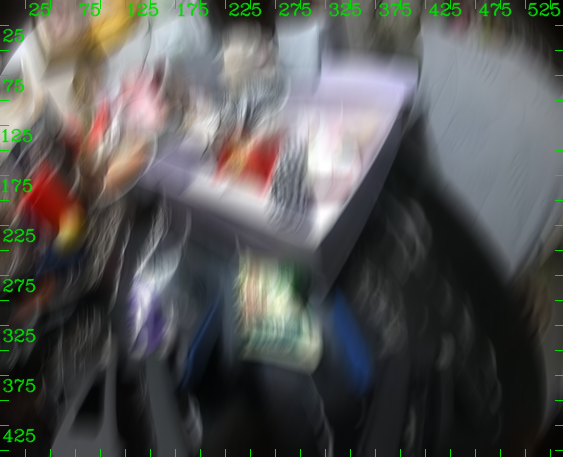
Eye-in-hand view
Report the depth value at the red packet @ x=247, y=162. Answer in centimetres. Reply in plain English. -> The camera is 19.8 cm from the red packet @ x=247, y=162.
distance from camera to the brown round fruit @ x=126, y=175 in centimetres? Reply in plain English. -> I'd estimate 20.5 cm.
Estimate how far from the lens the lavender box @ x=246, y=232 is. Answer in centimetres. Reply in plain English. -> It's about 13.8 cm away.
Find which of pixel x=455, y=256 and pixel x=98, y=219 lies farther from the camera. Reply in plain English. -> Pixel x=98, y=219 is deeper.
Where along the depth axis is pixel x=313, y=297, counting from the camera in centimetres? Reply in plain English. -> Close to 13.9 cm.
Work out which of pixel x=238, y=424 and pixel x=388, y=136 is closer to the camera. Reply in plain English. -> It looks like pixel x=238, y=424 is nearer.
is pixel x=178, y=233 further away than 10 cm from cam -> Yep.
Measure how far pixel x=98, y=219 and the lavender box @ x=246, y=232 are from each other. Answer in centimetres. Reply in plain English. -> It's about 33.5 cm.
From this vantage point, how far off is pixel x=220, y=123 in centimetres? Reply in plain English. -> Close to 20.5 cm.
